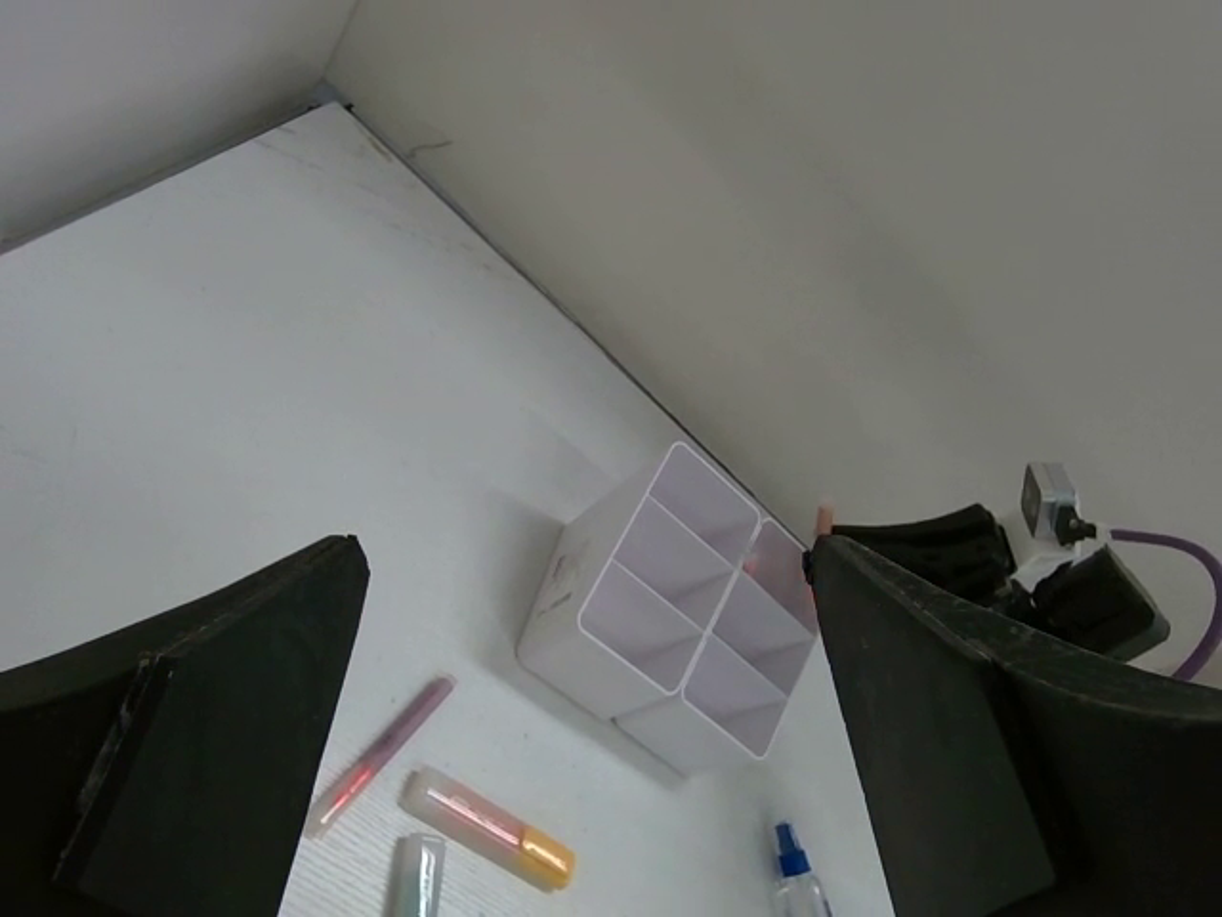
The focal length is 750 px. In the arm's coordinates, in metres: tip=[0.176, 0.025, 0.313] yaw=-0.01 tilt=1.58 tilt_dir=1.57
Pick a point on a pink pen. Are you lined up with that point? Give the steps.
Pink pen: pixel (329, 807)
Spot straight below the gripper: (142, 846)
Gap right in the picture ≈ 0.079 m
Gap up in the picture ≈ 0.032 m
Picture right, in the arm's axes = (cos(yaw), sin(yaw)) = (cos(-0.01), sin(-0.01)) = (1.000, -0.010)
Picture up, in the arm's axes = (-sin(yaw), cos(yaw)) = (0.010, 1.000)
Move = gap right × picture right + gap up × picture up = 0.079 × (1.000, -0.010) + 0.032 × (0.010, 1.000) = (0.079, 0.031) m
Target = tip + move = (0.176, 0.025) + (0.079, 0.031) = (0.255, 0.056) m
Distance to move = √(0.079² + 0.031²) = 0.085 m
Lined up (within 0.02 m)? 0.085 ≥ 0.02, so no
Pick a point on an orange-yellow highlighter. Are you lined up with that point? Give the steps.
Orange-yellow highlighter: pixel (440, 801)
Spot straight below the gripper: (142, 846)
Gap right in the picture ≈ 0.141 m
Gap up in the picture ≈ 0.044 m
Picture right, in the arm's axes = (cos(yaw), sin(yaw)) = (cos(-0.01), sin(-0.01)) = (1.000, -0.010)
Picture up, in the arm's axes = (-sin(yaw), cos(yaw)) = (0.010, 1.000)
Move = gap right × picture right + gap up × picture up = 0.141 × (1.000, -0.010) + 0.044 × (0.010, 1.000) = (0.141, 0.043) m
Target = tip + move = (0.176, 0.025) + (0.141, 0.043) = (0.317, 0.068) m
Distance to move = √(0.141² + 0.043²) = 0.147 m
Lined up (within 0.02 m)? 0.147 ≥ 0.02, so no
